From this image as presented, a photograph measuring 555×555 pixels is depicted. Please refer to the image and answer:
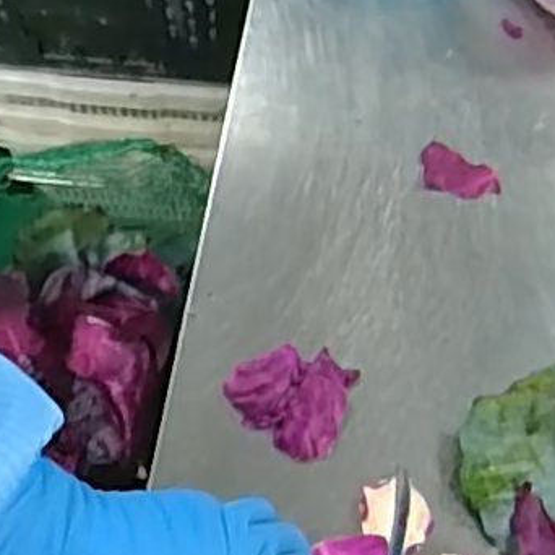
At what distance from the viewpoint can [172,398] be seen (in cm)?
62.4

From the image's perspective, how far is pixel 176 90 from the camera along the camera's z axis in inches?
44.23

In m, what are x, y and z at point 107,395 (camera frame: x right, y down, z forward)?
(-0.152, 0.103, 0.867)

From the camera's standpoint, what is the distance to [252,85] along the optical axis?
2.368ft

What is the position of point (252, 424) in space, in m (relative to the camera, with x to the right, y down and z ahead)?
(-0.015, 0.092, 0.611)

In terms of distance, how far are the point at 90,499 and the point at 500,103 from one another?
0.449 metres

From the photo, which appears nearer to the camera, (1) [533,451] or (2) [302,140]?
(1) [533,451]

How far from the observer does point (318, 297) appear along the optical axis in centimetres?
64.6

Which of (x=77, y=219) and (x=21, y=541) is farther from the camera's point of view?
(x=77, y=219)

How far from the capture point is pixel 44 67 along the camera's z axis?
3.658 feet

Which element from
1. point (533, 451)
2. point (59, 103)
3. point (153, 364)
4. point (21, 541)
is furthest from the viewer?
point (59, 103)

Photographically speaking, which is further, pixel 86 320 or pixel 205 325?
pixel 86 320

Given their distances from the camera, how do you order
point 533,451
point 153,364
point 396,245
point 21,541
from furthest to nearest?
point 153,364
point 396,245
point 533,451
point 21,541

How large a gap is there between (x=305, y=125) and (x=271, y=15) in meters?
0.115

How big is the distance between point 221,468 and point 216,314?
0.334 feet

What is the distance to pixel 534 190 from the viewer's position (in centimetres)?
68.5

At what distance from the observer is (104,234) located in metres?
0.935

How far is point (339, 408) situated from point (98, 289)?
359 mm

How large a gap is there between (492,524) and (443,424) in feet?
0.218

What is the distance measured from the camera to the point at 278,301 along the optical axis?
645 mm

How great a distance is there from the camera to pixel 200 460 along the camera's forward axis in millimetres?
609

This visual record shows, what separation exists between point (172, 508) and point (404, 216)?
297mm

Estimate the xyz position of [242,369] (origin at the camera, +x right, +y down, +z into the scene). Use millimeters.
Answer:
(-22, 58, 615)
